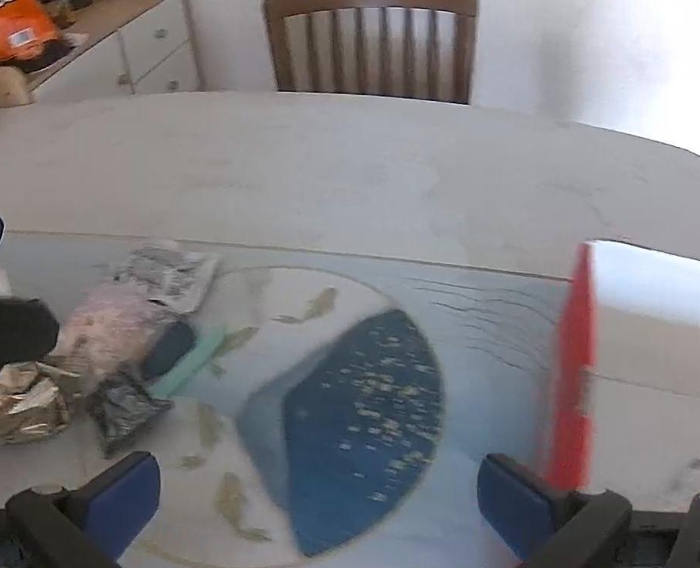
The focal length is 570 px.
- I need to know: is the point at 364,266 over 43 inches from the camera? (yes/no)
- No
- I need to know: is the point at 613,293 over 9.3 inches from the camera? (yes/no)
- Yes
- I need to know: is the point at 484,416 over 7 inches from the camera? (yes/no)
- Yes
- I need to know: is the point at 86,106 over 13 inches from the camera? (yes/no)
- Yes
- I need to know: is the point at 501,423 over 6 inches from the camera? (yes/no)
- Yes
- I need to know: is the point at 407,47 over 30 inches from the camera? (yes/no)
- Yes
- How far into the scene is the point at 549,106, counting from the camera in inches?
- 49.0 inches
